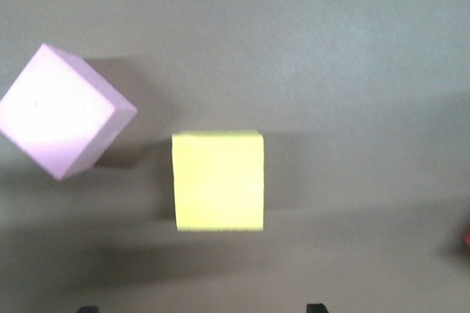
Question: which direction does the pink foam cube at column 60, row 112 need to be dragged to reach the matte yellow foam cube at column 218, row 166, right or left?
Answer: Right.

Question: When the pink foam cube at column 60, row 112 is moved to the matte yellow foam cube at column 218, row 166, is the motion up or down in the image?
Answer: Down.

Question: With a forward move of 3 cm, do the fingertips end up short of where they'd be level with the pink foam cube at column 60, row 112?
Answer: Yep.

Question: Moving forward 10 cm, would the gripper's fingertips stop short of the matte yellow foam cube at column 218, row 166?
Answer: Nope.

